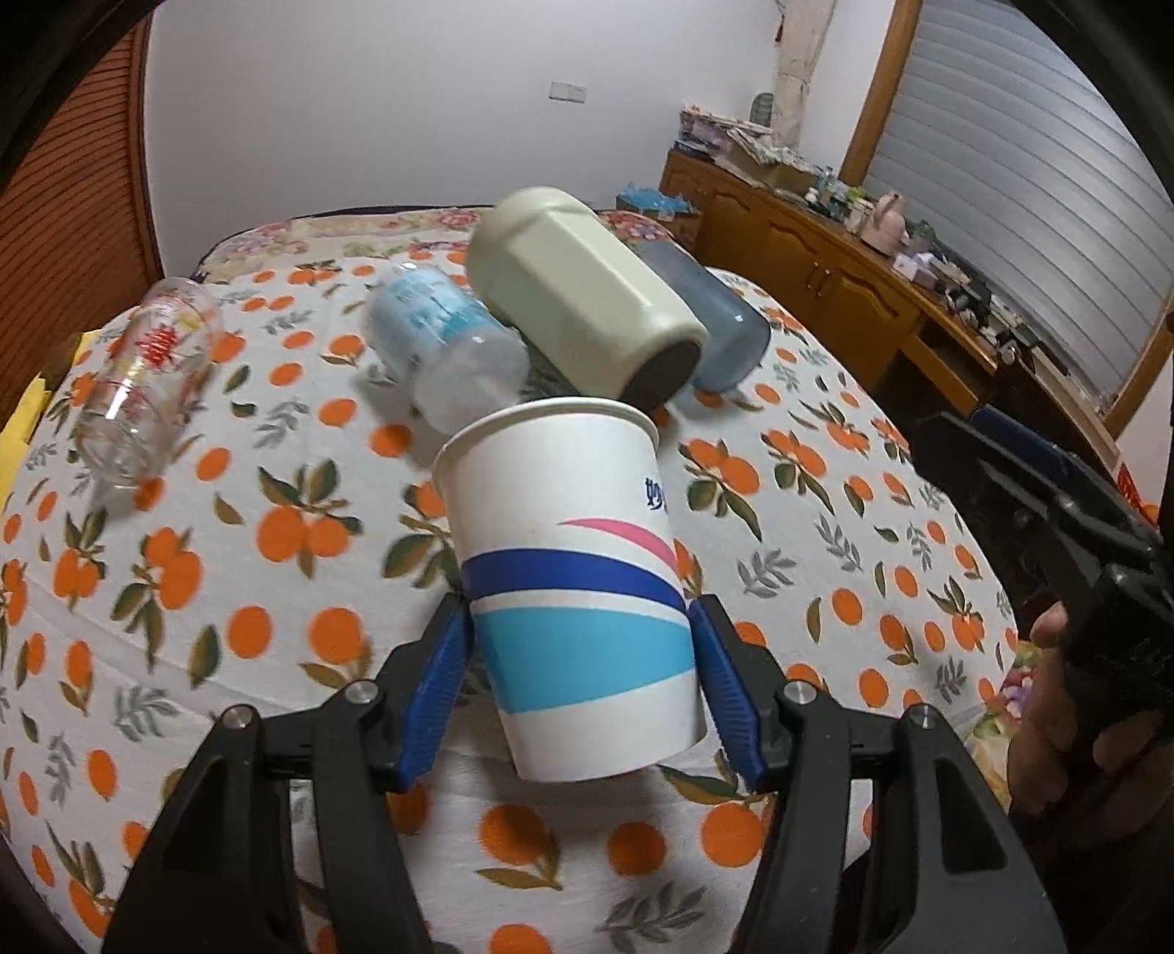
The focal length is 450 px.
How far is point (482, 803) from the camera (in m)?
0.113
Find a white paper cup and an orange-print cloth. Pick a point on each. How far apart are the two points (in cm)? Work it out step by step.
White paper cup: pixel (552, 494), depth ≈ 9.8 cm
Orange-print cloth: pixel (287, 551), depth ≈ 15.0 cm
Difference across the image ≈ 11.3 cm
Depth difference = 15.0 - 9.8 = 5.2 cm
Straight-line distance = sqrt(difference across the image^2 + depth difference^2) = sqrt(11.3^2 + 5.2^2) = 12.4 cm
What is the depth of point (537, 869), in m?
0.102
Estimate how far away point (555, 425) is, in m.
0.103
